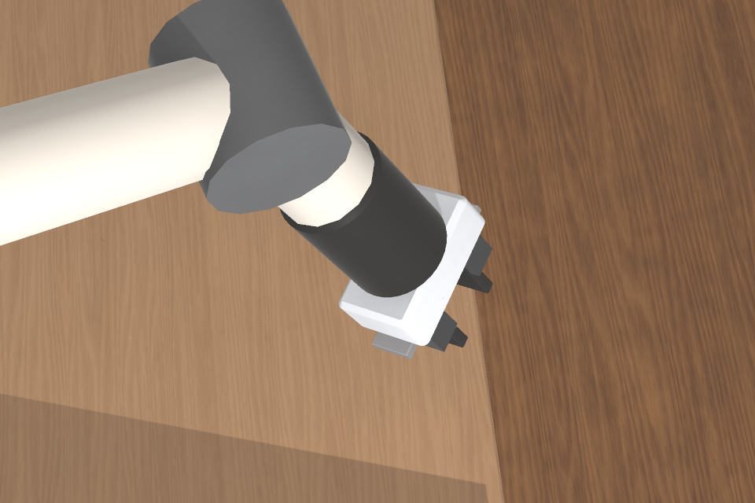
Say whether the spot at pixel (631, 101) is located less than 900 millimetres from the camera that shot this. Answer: No
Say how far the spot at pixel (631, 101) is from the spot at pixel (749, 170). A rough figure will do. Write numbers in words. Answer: One hundred seventy-three millimetres
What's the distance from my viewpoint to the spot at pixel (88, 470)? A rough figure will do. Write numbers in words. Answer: One thousand eighty-two millimetres
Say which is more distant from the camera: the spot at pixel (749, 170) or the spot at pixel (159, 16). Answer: The spot at pixel (749, 170)
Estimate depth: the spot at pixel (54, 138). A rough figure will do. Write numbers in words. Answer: Five hundred fifty-eight millimetres
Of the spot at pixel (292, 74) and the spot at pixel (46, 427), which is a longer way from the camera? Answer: The spot at pixel (46, 427)
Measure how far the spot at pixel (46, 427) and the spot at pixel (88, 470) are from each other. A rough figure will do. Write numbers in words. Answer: Forty-seven millimetres
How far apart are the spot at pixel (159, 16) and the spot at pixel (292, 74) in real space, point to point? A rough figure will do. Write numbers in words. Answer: Six hundred fifty-one millimetres
